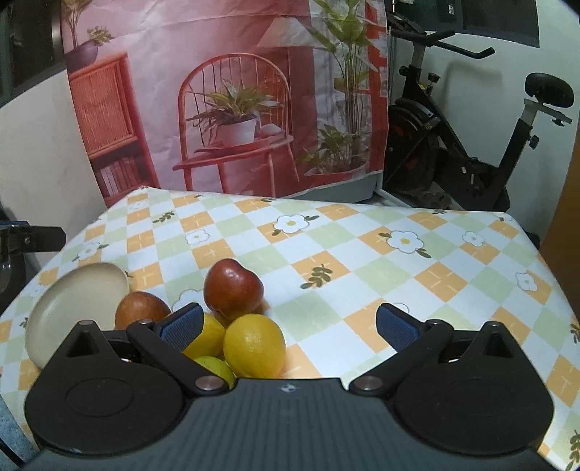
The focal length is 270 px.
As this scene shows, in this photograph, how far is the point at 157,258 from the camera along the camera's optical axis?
1.260 feet

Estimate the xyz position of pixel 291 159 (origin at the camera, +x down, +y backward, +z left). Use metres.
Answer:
(-0.309, -1.037, -0.011)

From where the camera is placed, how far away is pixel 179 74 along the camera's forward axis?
0.69 meters

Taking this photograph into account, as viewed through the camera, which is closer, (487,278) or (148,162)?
(487,278)

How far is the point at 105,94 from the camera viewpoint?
0.59 metres

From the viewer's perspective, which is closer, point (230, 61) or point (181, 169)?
point (230, 61)

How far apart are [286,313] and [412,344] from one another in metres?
0.23

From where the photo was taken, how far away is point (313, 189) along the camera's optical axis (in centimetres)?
115.9

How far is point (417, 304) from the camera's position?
0.27 meters

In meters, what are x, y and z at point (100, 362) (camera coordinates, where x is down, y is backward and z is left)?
(0.033, -0.054, 0.050)

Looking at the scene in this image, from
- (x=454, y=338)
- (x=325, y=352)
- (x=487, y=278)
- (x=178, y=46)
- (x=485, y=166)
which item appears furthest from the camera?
(x=485, y=166)

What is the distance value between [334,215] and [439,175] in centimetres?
97.0

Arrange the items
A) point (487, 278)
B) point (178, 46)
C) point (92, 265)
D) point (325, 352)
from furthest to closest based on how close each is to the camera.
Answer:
point (178, 46) > point (92, 265) > point (487, 278) > point (325, 352)

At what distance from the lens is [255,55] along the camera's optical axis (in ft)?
2.48

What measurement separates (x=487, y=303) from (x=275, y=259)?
11.23 inches

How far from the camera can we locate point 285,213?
18.18 inches

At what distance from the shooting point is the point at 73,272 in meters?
0.33

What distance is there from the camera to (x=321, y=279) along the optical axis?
327 mm

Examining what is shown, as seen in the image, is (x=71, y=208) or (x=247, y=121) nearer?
(x=247, y=121)

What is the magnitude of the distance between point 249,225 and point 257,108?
2.011 feet

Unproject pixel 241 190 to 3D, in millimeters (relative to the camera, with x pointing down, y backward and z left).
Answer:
(-184, -1007, 176)

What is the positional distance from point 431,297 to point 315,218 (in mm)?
228

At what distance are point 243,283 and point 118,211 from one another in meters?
0.46
